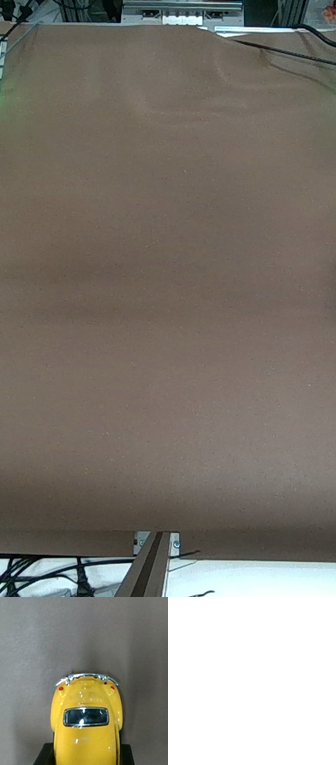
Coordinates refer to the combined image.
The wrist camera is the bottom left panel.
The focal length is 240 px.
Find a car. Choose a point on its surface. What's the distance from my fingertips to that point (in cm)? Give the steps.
Where the fingertips would meet: at (86, 757), depth ≈ 16.4 cm
Car: at (86, 723), depth ≈ 13.3 cm
Forward = object depth - fingertip depth = 13.3 - 16.4 = -3.1 cm
Right of the fingertips ≈ 0.2 cm
Down from the fingertips ≈ -3.1 cm
Total distance = sqrt(forward^2 + right^2 + down^2) = sqrt((-3.1)^2 + 0.2^2 + (-3.1)^2) = 4.4 cm
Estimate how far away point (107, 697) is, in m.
0.148
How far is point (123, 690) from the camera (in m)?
0.172
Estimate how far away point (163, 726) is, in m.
0.175
